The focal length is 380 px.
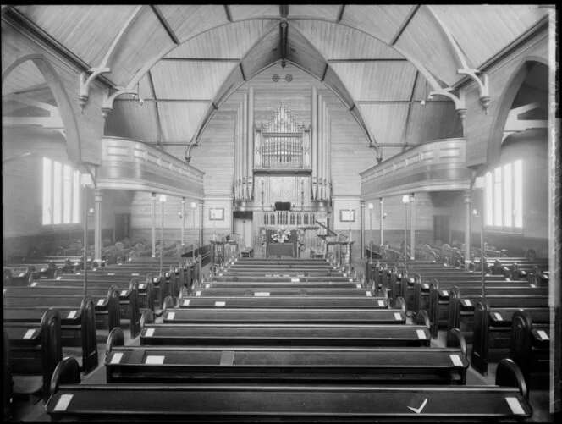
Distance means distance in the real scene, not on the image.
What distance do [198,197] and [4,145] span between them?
16535 millimetres

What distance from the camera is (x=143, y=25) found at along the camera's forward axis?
1123cm

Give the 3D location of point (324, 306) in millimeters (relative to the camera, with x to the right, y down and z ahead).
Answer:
(630, 1370, 5551)

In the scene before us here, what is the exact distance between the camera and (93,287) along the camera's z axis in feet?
23.4

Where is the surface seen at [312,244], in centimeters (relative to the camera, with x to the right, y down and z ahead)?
(166, 168, 2003)

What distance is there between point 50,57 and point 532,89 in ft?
42.1

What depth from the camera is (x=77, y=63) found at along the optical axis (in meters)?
9.66

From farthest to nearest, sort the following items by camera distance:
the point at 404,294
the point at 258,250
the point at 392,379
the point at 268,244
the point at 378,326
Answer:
the point at 258,250
the point at 268,244
the point at 404,294
the point at 378,326
the point at 392,379

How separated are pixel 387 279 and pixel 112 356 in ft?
26.3

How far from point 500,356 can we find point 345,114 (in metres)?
16.9

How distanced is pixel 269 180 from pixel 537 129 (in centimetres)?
1259

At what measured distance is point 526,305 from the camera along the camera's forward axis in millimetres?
5902

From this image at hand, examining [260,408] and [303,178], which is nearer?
[260,408]

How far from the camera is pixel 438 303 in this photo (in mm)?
7055

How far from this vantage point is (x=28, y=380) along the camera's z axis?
489 cm

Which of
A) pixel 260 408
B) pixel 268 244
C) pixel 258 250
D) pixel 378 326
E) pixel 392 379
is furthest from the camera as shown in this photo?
pixel 258 250

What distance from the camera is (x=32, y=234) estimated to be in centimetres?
1053

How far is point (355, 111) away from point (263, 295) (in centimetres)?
1629

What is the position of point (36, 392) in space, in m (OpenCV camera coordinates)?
(-2.75, 2.03, 4.33)

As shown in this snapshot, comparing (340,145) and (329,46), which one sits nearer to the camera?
(329,46)

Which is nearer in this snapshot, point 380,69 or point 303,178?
point 380,69

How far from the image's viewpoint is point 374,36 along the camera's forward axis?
13.6m

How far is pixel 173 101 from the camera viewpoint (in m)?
18.4
